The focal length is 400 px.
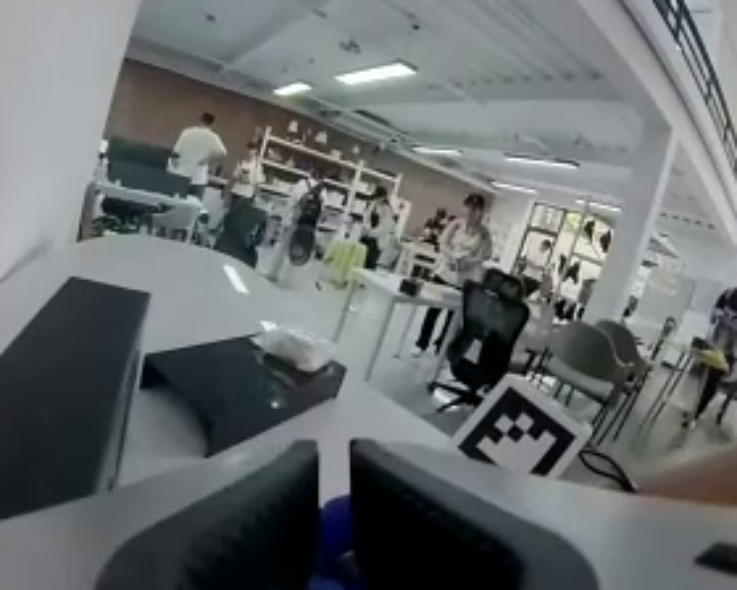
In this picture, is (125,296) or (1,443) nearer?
(1,443)

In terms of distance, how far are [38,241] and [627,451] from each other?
3.687m

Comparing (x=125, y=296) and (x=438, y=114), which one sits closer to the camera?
(x=125, y=296)

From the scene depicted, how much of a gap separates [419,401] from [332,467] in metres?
2.584

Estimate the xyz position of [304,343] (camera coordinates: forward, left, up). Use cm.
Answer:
(50.8, 8.2, -6.4)

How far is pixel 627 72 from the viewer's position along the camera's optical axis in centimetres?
212.1

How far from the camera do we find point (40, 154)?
1.852 ft

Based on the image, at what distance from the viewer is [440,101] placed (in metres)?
4.004

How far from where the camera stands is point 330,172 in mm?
4655

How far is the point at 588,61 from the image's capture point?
261.0cm

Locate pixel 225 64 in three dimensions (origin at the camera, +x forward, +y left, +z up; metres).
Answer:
(4.191, 1.731, 2.831)

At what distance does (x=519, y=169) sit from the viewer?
4.298 m

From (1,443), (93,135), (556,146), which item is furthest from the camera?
(556,146)

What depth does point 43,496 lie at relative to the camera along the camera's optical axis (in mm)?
103

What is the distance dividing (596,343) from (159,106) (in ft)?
16.906

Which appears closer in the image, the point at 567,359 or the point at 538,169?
the point at 567,359

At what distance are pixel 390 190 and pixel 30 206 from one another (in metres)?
4.111

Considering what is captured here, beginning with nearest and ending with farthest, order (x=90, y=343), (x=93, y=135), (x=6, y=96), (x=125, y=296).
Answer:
1. (x=90, y=343)
2. (x=125, y=296)
3. (x=6, y=96)
4. (x=93, y=135)

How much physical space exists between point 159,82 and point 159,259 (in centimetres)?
469.3

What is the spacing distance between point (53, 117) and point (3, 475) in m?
0.807

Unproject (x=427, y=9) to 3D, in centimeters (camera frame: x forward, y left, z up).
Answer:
(252.5, -48.7, 210.8)

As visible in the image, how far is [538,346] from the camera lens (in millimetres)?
2765

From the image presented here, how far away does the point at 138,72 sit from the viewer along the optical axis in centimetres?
403.4
